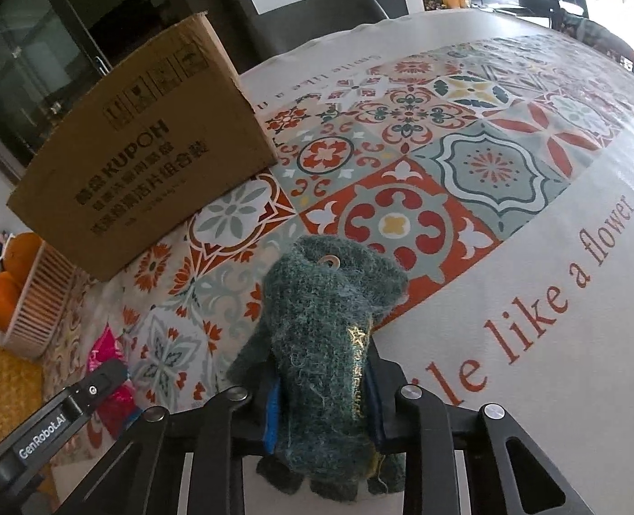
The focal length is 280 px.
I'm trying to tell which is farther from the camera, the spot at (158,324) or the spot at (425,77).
The spot at (425,77)
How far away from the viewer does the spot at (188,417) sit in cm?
7.1 cm
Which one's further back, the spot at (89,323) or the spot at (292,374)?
The spot at (89,323)
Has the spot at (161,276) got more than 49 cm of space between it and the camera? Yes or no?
No
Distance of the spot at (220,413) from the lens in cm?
6.8 cm
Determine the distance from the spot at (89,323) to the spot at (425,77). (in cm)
47.2 cm
